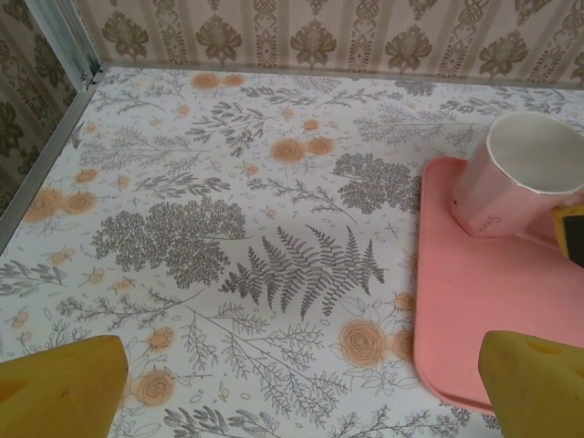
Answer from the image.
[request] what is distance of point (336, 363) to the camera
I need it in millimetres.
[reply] 299 millimetres, roughly.
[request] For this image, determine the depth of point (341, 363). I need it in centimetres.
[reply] That's 29.9 centimetres.
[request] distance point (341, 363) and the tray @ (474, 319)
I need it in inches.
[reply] Somewhere around 5.1 inches.
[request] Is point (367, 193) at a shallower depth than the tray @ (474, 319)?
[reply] no
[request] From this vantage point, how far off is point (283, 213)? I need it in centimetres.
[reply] It's roughly 38.4 centimetres from the lens.
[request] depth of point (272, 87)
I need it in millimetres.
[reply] Maybe 504 millimetres.
